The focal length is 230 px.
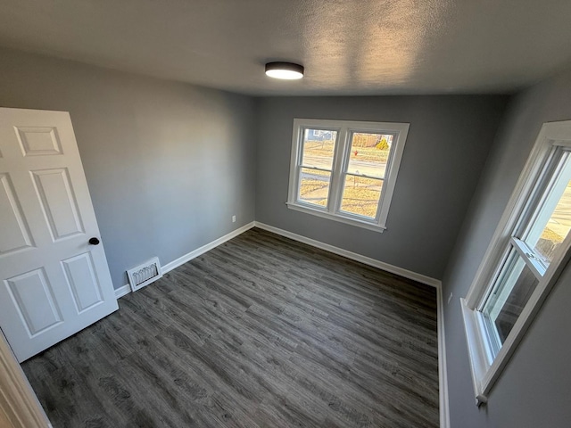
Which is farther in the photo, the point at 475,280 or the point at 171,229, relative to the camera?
the point at 171,229

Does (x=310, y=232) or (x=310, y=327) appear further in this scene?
(x=310, y=232)

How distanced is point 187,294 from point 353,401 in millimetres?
2012

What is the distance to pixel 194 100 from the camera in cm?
279

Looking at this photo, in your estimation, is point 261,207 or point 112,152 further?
point 261,207

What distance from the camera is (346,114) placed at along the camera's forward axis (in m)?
3.08

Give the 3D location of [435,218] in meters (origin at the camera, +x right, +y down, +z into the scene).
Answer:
(1.91, 0.05, 2.86)

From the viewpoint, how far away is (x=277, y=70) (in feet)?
5.00

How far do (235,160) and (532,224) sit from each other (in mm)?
3409

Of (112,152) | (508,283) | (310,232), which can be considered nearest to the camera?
(508,283)

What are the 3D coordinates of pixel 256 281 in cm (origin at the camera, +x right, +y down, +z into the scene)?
(-39, 90, 301)

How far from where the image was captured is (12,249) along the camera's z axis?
1.67 m

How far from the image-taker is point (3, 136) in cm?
151

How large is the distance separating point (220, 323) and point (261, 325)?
0.43 meters

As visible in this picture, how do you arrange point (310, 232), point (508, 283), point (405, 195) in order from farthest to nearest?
point (310, 232)
point (405, 195)
point (508, 283)

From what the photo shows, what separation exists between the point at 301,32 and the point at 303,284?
267 centimetres

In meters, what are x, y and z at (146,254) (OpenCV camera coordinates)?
(-1.72, 0.50, 2.79)

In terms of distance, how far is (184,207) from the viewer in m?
3.10

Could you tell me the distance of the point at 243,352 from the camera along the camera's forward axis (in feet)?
6.79

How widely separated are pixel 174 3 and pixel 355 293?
305cm

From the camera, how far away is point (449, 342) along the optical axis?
2.02 metres

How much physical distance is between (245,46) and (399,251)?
3074 millimetres

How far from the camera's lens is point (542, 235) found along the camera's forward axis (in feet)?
4.25
